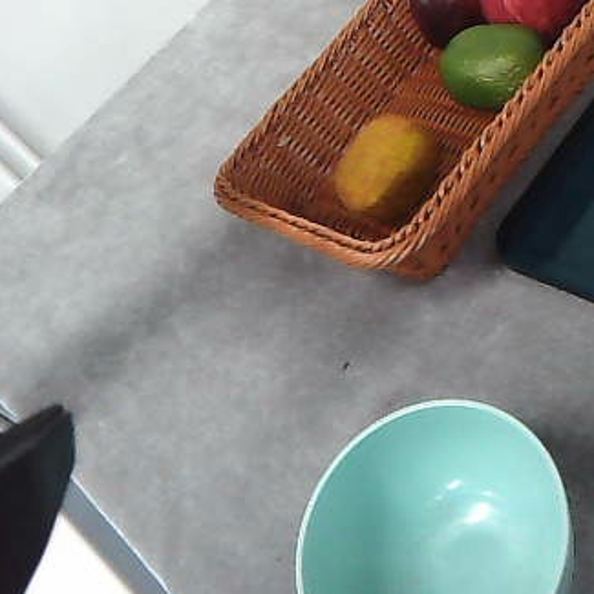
Q: how much further does the gripper need to advance to be level with the yellow-brown fruit
Measure in centimeters. Digits only.
A: 37.1
Q: What's the sideways correction so the jaws line up with the yellow-brown fruit in centimeters? Digits only. Count right as positive.
A: +0.8
